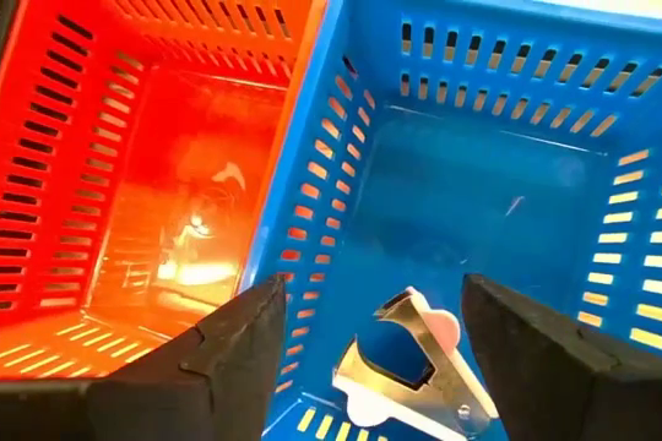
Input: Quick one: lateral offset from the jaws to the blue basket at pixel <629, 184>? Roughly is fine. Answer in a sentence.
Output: The left/right gap between the gripper fingers and the blue basket at pixel <629, 184> measures 9 cm to the right.
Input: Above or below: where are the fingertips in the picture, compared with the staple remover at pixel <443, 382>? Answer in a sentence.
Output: In the picture, the fingertips are above the staple remover at pixel <443, 382>.
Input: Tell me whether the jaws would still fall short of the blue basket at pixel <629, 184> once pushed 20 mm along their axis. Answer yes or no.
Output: Yes
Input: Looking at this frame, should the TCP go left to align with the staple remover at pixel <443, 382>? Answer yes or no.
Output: No
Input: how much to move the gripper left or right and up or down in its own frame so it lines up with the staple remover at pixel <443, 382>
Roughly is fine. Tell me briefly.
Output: Shift 2 cm to the right and 4 cm down.
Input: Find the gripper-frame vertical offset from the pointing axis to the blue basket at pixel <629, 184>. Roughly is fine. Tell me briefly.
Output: You'd move 2 cm up.
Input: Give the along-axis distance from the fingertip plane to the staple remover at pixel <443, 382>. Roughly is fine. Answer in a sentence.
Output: Moving straight along its axis, the tool tip reaches the level of the staple remover at pixel <443, 382> after 1 cm.
